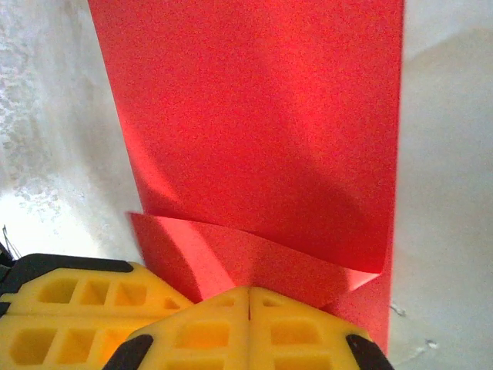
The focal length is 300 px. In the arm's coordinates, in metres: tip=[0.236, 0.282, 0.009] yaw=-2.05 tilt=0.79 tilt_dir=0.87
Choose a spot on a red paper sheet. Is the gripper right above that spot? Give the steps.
Red paper sheet: at (257, 105)
Where the gripper would land: (252, 300)
Gap right in the image ≈ 0.003 m
Gap up in the image ≈ 0.059 m
Image right, in the arm's axes = (cos(yaw), sin(yaw)) = (cos(-2.05), sin(-2.05)) = (-0.461, -0.887)
Image up, in the arm's axes = (-sin(yaw), cos(yaw)) = (0.887, -0.461)
Move = gap right · image right + gap up · image up = 0.003 · (-0.461, -0.887) + 0.059 · (0.887, -0.461) = (0.051, -0.030) m
Target = tip + move = (0.236, 0.282) + (0.051, -0.030) = (0.287, 0.252) m
Distance to move = √(0.051² + (-0.030)²) = 0.059 m
Lined up (within 0.02 m)? 0.059 ≥ 0.02, so no
